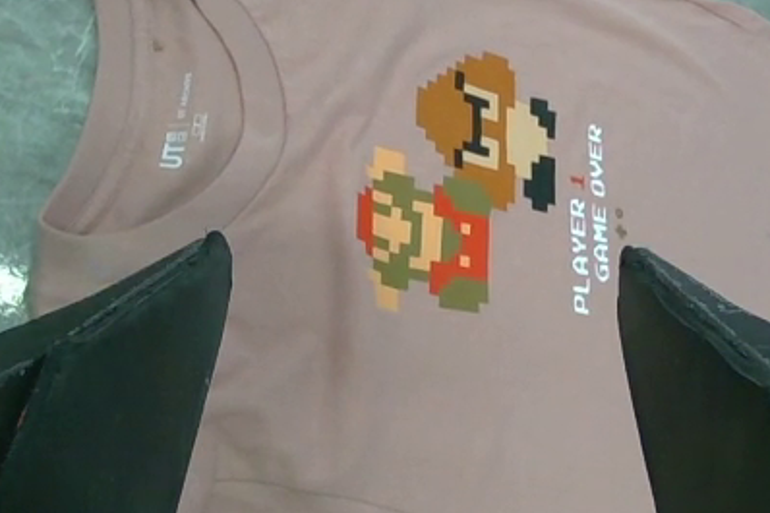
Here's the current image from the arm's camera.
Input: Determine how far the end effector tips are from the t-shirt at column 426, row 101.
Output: 0.334m
